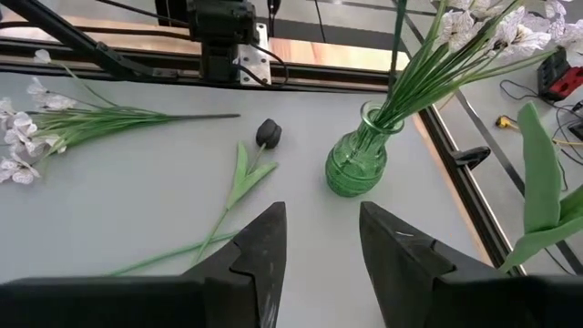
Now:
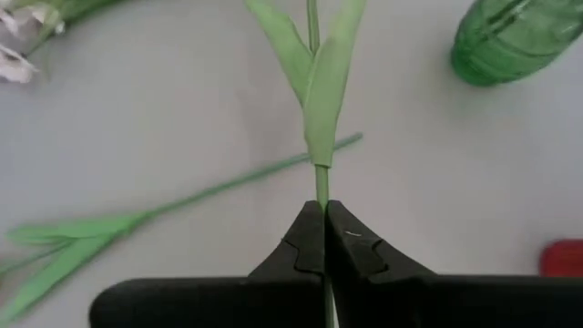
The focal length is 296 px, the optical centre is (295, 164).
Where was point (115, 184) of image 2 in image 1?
[79, 260]
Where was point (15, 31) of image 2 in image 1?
[31, 151]
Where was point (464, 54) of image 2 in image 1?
[330, 180]
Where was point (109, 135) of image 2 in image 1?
[82, 223]
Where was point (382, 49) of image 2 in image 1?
[284, 173]
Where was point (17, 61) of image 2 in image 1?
[27, 169]
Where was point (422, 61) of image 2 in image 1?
[309, 182]
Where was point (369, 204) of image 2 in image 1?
hidden
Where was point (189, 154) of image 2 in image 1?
[142, 238]
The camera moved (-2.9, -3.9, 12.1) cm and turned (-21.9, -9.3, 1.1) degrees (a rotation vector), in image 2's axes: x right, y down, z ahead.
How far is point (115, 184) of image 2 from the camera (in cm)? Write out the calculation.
Same point in image 1: (79, 260)
Lens distortion: small
Without the rotation = (79, 260) rotated by (21.9, 9.3, -1.1) degrees = (154, 143)
Parallax in y = 143 - 184 = -41 px
Pixels from centre = 143 - 164 = -21 px
Depth = (focal length * move down - pixels from centre * move ahead) / parallax = (296 * (-3.9) - (-21) * 12.1) / (-41) = (-1154.4 - (-254.1)) / (-41) = -900.3 / (-41) = 22.0 cm
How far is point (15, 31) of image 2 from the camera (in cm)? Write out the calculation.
Same point in image 1: (31, 151)
Lens distortion: small
Without the rotation = (31, 151) rotated by (21.9, 9.3, -1.1) degrees = (88, 44)
Parallax in x = 88 - 15 = 73 px
Pixels from centre = 88 - 295 = -207 px
Depth = (focal length * move right - pixels from centre * move ahead) / parallax = (296 * (-2.9) - (-207) * 12.1) / 73 = (-858.4 - (-2504.7)) / 73 = 1646.3 / 73 = 22.6 cm
